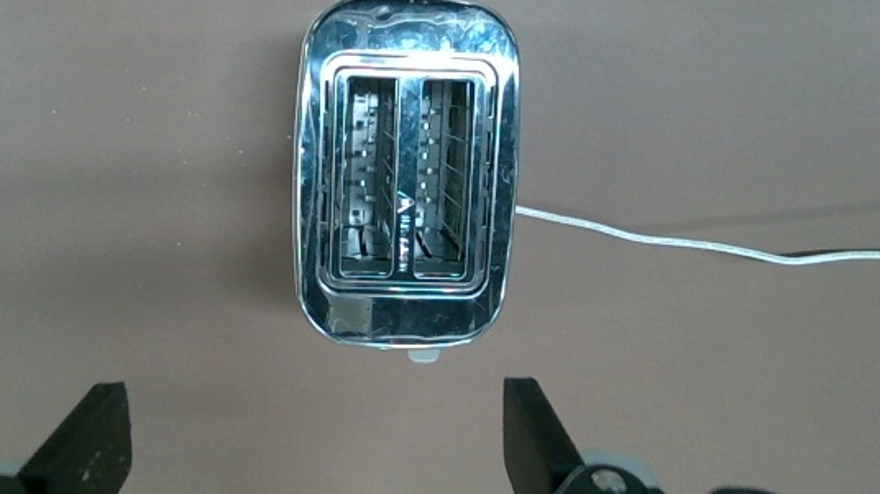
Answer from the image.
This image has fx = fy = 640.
To be in line with the toaster at (404, 174), the fingertips should slide 2 inches right.
The toaster at (404, 174) is at a depth of 17 inches.
